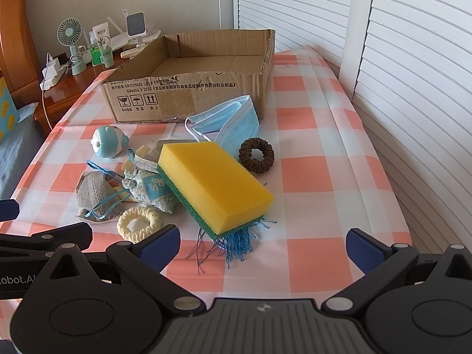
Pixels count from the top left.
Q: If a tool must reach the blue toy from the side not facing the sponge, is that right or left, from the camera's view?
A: left
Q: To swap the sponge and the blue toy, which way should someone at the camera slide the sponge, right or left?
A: left
